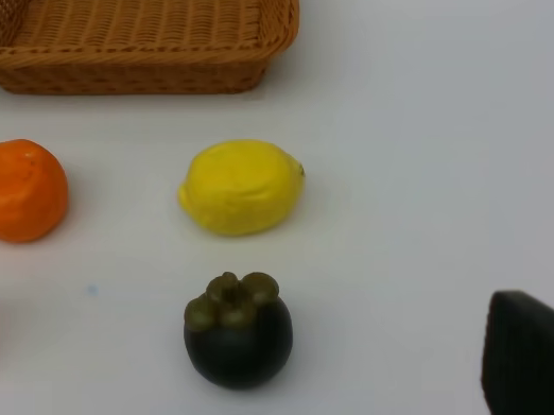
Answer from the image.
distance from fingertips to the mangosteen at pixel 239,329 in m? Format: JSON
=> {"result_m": 0.244}
